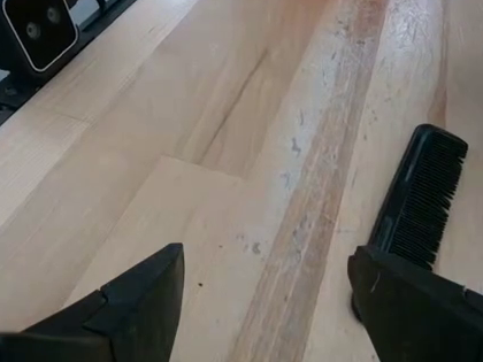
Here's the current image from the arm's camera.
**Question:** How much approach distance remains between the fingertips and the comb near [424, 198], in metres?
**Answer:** 0.075 m

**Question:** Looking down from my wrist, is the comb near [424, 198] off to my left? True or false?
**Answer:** false

